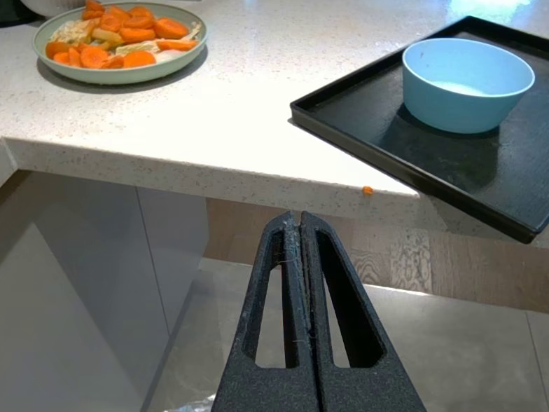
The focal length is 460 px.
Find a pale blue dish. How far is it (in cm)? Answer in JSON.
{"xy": [468, 78], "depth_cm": 47.2}
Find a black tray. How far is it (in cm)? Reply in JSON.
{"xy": [508, 172], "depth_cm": 39.0}
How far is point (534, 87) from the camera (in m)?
0.492
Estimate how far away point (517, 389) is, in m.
1.143
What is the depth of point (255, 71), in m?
0.537
